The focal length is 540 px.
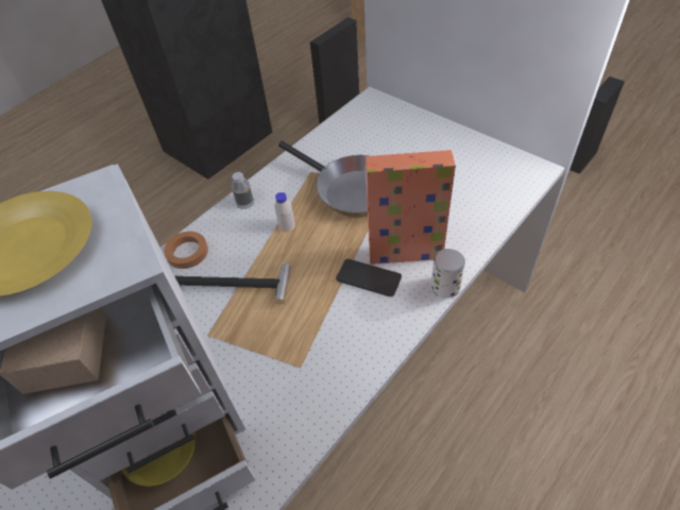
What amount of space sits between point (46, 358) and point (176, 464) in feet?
1.584

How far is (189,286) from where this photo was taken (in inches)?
54.99

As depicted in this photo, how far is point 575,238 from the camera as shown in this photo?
222.4cm

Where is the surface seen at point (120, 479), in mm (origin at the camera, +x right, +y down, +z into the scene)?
(-434, 445, 1061)

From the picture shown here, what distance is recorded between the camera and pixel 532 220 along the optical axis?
1.803 meters

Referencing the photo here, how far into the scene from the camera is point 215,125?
2.466 m

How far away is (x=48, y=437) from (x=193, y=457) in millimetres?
520

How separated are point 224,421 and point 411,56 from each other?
4.066ft

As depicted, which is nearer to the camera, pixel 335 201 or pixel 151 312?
pixel 151 312

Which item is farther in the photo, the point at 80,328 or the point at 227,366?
the point at 227,366

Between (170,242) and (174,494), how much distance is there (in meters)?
0.667

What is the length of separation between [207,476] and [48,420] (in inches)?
20.82

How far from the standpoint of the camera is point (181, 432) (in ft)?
3.272

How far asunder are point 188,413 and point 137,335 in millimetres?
253

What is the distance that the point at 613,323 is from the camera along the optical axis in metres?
1.961

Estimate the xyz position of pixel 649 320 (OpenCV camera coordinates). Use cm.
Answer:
(113.3, 23.9, 195.9)

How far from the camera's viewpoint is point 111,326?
0.791 metres

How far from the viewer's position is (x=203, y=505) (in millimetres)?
1015

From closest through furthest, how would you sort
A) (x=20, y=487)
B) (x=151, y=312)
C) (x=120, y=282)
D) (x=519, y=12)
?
1. (x=120, y=282)
2. (x=151, y=312)
3. (x=20, y=487)
4. (x=519, y=12)

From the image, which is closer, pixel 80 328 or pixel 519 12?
pixel 80 328

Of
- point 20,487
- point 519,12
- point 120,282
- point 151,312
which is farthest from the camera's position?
point 519,12

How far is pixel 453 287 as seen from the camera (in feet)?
4.209

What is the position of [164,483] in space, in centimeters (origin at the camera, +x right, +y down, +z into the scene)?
(-35.0, 45.5, 106.5)
